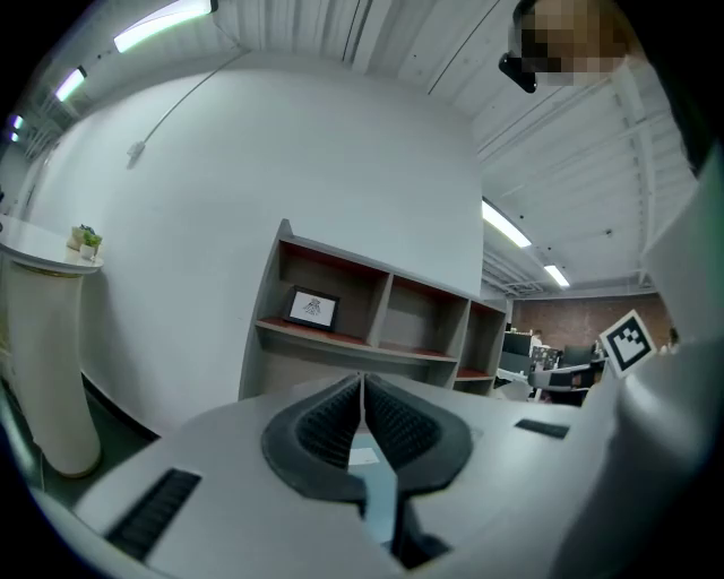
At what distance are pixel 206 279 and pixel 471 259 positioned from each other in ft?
3.59

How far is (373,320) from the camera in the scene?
48.6cm

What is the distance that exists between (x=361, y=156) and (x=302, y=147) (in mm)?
248

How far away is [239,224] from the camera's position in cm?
48.1

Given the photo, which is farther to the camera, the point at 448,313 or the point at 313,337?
the point at 448,313

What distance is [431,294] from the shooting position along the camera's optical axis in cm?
59.4

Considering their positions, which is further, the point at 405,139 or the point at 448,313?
the point at 405,139

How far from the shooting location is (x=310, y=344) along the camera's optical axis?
0.51 m

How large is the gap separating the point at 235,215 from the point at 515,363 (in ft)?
10.91

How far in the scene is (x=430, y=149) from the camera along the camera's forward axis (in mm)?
755

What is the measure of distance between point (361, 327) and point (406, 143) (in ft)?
3.06

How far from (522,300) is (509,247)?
9.438ft

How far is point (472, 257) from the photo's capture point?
0.76m

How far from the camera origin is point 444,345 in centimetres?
59.0

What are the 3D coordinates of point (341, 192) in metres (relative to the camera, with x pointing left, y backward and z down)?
(0.079, -0.586, -0.366)

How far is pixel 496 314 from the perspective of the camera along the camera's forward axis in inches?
25.13

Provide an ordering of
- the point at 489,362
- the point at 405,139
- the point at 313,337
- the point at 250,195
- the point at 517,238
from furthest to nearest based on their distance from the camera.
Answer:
1. the point at 517,238
2. the point at 405,139
3. the point at 489,362
4. the point at 250,195
5. the point at 313,337

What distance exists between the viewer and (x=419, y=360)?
0.60m

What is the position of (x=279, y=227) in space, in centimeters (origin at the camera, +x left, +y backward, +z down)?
(20.8, -39.5, -15.9)

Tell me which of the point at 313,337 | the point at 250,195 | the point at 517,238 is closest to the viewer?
the point at 313,337

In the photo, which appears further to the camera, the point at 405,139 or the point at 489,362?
the point at 405,139

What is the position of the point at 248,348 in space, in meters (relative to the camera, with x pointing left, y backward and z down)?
(0.271, -0.352, 0.140)

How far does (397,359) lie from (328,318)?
287 mm
